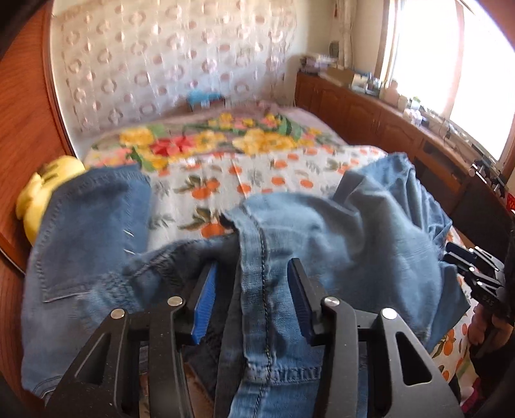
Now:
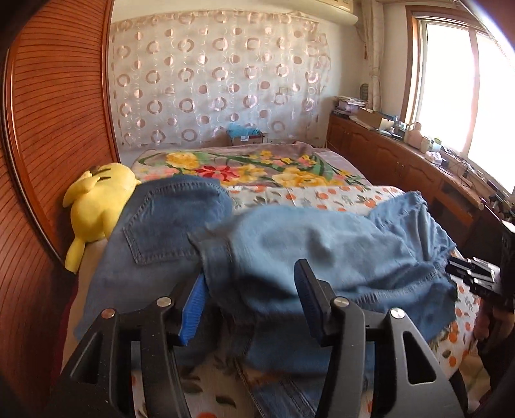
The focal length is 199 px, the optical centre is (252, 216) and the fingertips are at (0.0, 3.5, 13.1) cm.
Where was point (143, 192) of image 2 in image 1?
[54, 200]
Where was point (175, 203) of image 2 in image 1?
[82, 207]
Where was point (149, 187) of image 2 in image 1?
[58, 194]
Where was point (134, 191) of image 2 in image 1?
[50, 199]
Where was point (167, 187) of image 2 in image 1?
[74, 190]
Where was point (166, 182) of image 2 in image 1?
[73, 184]
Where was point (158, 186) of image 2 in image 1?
[65, 191]
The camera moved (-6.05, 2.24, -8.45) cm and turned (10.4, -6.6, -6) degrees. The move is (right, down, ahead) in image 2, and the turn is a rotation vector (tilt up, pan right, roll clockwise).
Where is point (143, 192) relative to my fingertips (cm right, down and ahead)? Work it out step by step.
In image 1: (54, 200)
Lens distortion: too large to triangulate
Depth ≈ 26.4 cm
Right of the camera ≈ -16.3 cm
Down from the camera ≈ -3.5 cm
Offset = (right, down, depth) - fingertips = (-16.3, -3.5, 26.4) - (0.0, 3.5, 13.1) = (-16.3, -7.0, 13.3) cm
Between the fingers? no
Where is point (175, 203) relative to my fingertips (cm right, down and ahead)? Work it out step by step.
In image 1: (82, 207)
Lens distortion: too large to triangulate
Depth ≈ 25.7 cm
Right of the camera ≈ -10.5 cm
Down from the camera ≈ -1.8 cm
Offset = (right, down, depth) - fingertips = (-10.5, -1.8, 25.7) - (0.0, 3.5, 13.1) = (-10.5, -5.3, 12.6) cm
Between the fingers? no
